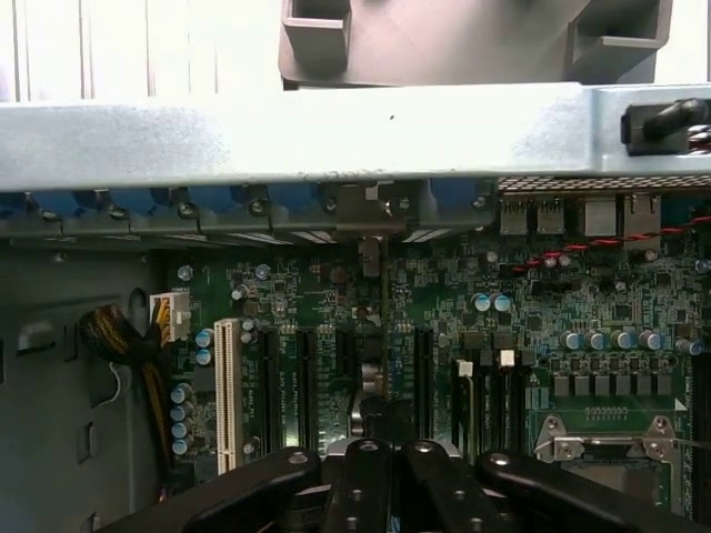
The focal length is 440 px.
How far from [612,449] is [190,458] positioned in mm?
222

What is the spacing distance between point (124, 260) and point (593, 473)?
0.848 ft

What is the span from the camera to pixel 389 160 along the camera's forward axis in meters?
0.080

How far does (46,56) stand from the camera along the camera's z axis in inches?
9.76

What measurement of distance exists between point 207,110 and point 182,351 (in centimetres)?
18.1

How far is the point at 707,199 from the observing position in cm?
21.3

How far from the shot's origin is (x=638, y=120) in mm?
78

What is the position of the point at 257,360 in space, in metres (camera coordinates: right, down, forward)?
(-0.051, 0.047, 0.231)

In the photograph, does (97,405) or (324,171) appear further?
(97,405)

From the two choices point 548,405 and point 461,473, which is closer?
point 461,473

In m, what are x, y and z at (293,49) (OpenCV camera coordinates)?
(-0.031, -0.116, 0.226)

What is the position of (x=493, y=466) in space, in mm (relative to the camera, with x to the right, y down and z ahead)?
(31, 44, 97)

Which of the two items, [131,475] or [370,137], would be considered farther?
[131,475]

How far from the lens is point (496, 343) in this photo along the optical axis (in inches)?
8.80

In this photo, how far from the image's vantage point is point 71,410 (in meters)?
0.168

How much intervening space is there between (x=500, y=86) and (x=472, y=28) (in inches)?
7.62

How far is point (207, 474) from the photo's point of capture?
0.758ft

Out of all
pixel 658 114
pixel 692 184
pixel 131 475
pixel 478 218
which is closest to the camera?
pixel 658 114

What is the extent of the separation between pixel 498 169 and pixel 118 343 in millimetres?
154

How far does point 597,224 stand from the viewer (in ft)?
0.652

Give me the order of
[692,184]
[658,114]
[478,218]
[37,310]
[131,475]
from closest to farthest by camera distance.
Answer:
[658,114]
[478,218]
[37,310]
[692,184]
[131,475]

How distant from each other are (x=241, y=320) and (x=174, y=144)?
159 mm

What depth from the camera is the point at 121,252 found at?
0.202m
